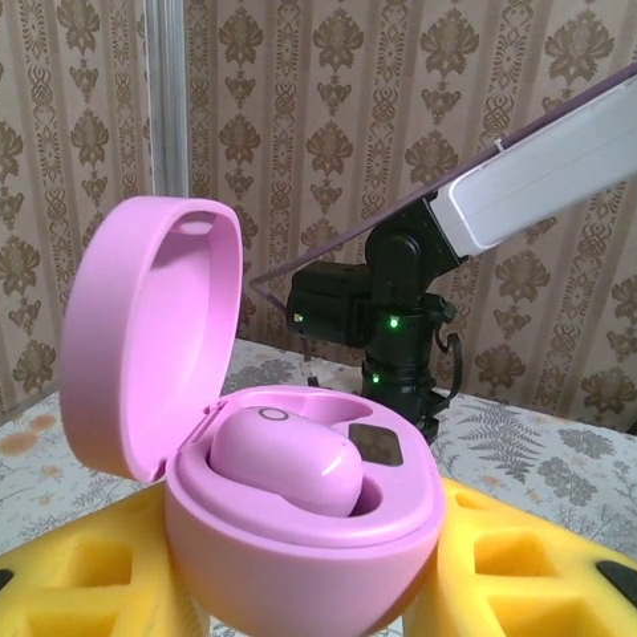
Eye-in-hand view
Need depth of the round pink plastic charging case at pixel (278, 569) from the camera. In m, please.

0.065 m

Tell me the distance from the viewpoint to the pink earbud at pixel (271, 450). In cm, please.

7.4 cm

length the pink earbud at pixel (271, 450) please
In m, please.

0.023 m

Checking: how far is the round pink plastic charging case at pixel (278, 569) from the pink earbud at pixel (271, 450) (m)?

0.016 m

